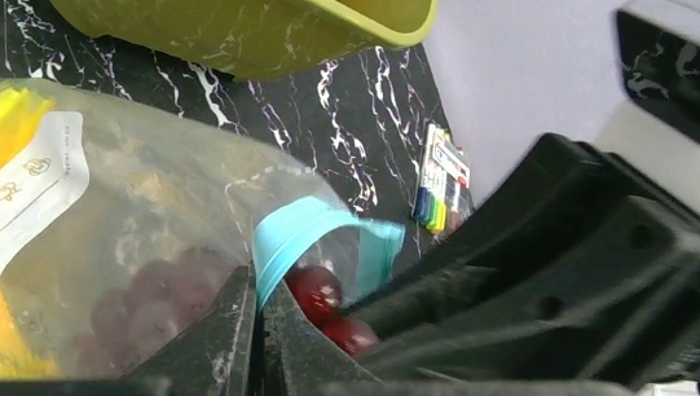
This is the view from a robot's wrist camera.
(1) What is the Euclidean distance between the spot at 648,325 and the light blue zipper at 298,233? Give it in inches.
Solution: 5.1 in
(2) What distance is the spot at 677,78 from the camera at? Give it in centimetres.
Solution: 18.5 cm
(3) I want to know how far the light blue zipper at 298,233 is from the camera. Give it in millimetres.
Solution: 127 mm
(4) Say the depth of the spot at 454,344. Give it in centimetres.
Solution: 18.4 cm
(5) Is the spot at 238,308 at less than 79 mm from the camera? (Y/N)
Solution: N
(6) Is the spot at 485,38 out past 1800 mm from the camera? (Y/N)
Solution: N
